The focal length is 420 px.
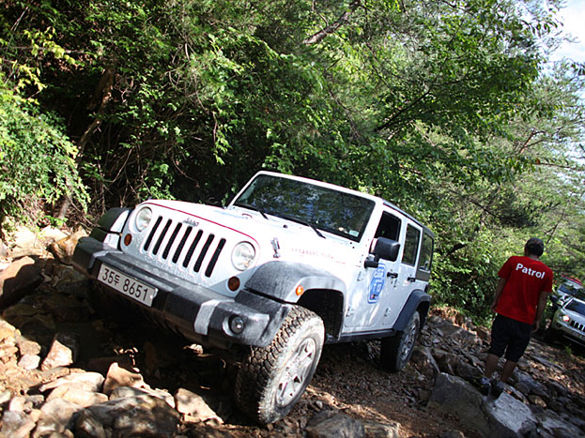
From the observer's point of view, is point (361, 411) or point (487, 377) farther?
point (487, 377)

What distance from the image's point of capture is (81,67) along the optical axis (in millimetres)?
6121

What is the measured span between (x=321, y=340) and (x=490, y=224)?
12360mm

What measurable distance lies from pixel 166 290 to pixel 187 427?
883 millimetres

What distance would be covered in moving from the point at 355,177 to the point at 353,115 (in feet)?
4.04

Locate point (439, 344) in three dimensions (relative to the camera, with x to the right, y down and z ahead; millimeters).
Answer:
(2496, 2131, 7101)

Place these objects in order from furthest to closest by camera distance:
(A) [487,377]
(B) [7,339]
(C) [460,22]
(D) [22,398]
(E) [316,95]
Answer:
(C) [460,22] > (E) [316,95] > (A) [487,377] > (B) [7,339] > (D) [22,398]

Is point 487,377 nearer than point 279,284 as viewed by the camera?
No

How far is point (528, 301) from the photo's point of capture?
15.6ft

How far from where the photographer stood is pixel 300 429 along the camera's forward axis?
3.00 m

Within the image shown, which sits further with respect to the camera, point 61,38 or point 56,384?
point 61,38

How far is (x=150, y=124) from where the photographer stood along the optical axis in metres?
5.98

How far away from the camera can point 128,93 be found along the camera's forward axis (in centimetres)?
619

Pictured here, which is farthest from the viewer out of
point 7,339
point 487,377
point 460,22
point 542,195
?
point 542,195

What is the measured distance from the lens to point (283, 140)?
6.77m

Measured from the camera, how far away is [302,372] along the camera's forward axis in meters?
3.04

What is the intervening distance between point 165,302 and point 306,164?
514 cm

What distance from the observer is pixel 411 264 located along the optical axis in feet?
16.5

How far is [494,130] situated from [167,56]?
6.34 m

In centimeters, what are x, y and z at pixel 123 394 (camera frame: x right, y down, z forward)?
(-109, 113, 269)

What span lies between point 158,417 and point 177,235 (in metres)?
1.20

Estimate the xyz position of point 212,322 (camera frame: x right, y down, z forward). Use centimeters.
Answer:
(-48, 63, 254)

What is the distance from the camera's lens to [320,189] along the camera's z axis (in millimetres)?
4246
